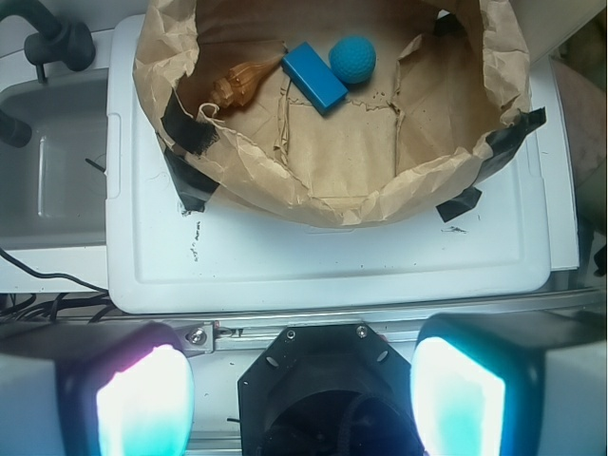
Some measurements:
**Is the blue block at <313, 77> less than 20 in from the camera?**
yes

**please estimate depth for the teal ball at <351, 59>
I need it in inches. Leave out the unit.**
10.1

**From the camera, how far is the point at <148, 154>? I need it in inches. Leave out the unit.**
11.3

